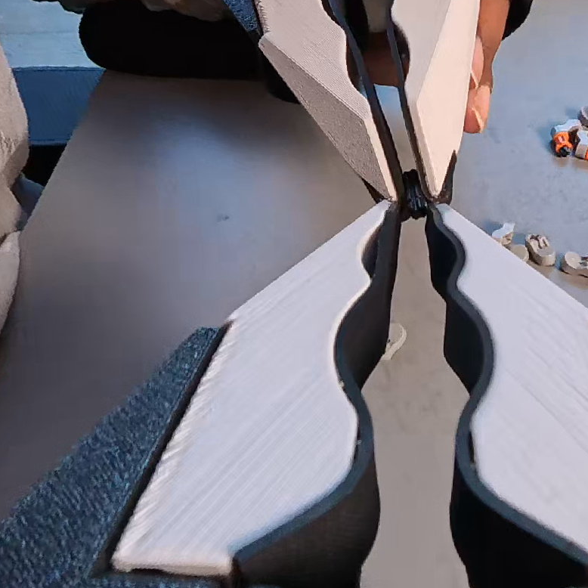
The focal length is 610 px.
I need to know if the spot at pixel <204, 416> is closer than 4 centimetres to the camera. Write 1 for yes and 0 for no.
0

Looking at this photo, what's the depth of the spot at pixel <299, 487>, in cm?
7.3

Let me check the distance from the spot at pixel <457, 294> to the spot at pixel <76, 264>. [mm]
218

